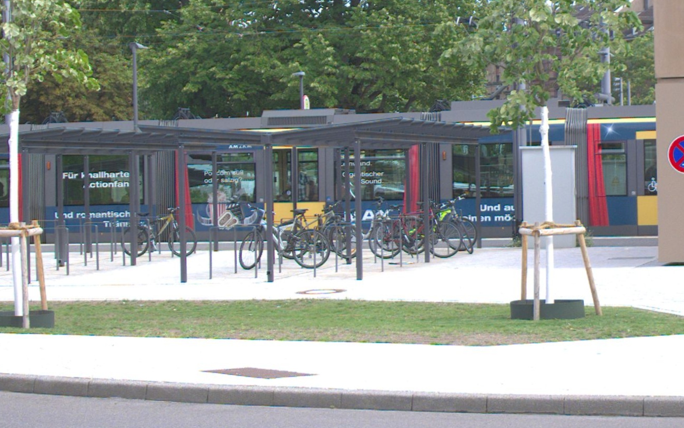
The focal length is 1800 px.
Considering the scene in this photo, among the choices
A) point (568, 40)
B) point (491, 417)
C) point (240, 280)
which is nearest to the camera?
point (491, 417)

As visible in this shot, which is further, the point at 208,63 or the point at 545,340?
the point at 208,63

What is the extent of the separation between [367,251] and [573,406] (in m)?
23.2

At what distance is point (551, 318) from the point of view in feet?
68.5

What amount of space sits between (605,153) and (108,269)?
12829 millimetres

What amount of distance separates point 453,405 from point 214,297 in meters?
15.1

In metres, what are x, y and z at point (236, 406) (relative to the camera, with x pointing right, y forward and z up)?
(-0.71, 12.26, -1.29)

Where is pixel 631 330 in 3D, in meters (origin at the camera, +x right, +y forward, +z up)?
(2.96, 18.41, -1.18)

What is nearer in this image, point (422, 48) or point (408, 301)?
point (408, 301)

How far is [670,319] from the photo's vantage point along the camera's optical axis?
20144 millimetres

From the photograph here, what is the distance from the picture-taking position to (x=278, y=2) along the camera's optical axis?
76976mm

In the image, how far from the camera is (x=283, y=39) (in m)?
73.9

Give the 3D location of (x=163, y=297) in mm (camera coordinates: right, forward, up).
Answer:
(-2653, 26854, -1227)

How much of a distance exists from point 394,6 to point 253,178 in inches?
1342

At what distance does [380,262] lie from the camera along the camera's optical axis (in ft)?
108

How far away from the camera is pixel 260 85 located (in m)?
73.9

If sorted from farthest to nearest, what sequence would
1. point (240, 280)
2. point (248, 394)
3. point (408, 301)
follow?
1. point (240, 280)
2. point (408, 301)
3. point (248, 394)

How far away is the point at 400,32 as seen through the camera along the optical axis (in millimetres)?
71105

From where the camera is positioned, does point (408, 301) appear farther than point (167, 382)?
Yes

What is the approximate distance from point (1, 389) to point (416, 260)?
2072 centimetres

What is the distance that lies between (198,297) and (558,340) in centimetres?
1040

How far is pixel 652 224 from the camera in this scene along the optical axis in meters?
40.4

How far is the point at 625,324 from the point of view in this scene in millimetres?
19479
